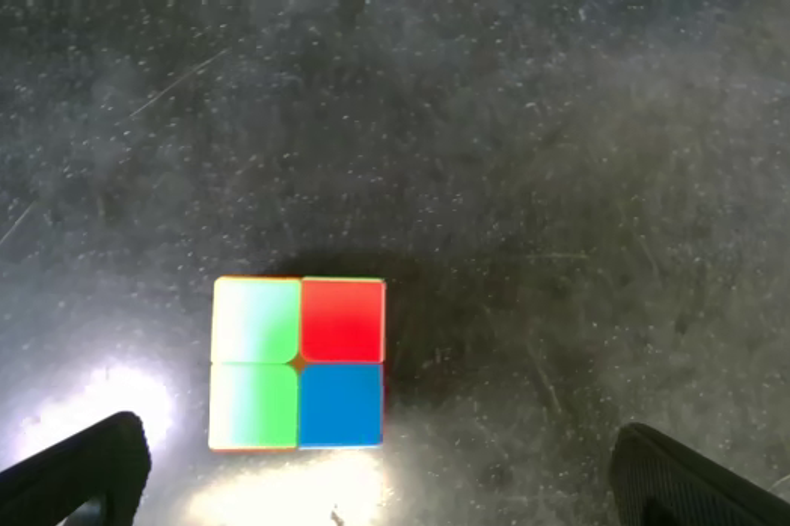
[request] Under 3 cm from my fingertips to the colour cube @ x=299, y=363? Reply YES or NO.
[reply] NO
